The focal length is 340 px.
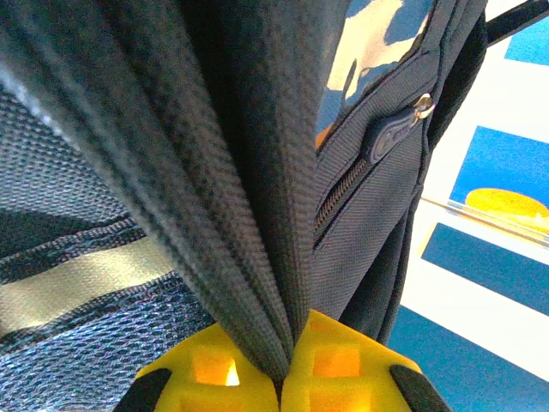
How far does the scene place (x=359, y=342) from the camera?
72 mm

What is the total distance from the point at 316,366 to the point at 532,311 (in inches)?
30.58

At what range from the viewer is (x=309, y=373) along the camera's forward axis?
0.062 meters

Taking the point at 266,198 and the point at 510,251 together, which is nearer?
the point at 266,198

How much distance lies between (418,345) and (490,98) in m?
0.474

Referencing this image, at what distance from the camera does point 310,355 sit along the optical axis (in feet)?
0.228

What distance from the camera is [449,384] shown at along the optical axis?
629mm

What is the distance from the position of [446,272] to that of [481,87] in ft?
1.323

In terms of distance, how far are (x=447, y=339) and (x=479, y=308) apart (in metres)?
0.091

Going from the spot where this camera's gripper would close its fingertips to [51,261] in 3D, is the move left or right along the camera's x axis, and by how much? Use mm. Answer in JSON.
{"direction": "left", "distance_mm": 60}

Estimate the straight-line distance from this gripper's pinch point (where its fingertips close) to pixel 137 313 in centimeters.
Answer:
4.3

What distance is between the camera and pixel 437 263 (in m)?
0.726

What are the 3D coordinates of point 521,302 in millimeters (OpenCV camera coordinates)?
(486, 191, 658)

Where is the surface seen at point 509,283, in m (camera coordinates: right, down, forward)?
(0.475, 0.159, 0.677)

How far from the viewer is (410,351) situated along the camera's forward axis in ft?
2.190

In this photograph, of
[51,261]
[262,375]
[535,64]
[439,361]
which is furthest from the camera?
[439,361]

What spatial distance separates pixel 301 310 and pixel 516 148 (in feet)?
1.958

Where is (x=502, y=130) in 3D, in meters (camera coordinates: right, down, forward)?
(0.346, -0.114, 0.508)

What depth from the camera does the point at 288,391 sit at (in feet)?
0.189

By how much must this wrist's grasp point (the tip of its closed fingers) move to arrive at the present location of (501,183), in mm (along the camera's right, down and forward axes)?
(409, -75, 513)

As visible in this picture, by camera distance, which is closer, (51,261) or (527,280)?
(51,261)

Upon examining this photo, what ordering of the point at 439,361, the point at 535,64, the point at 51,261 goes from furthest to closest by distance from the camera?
the point at 439,361 > the point at 535,64 > the point at 51,261

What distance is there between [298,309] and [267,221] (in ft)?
0.069

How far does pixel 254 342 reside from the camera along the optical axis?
6.4 centimetres

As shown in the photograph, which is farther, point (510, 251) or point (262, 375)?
point (510, 251)

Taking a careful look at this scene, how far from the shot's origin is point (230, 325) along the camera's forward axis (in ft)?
0.201

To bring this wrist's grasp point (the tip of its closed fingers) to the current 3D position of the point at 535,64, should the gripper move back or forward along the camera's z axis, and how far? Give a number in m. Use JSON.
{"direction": "forward", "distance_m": 0.310}
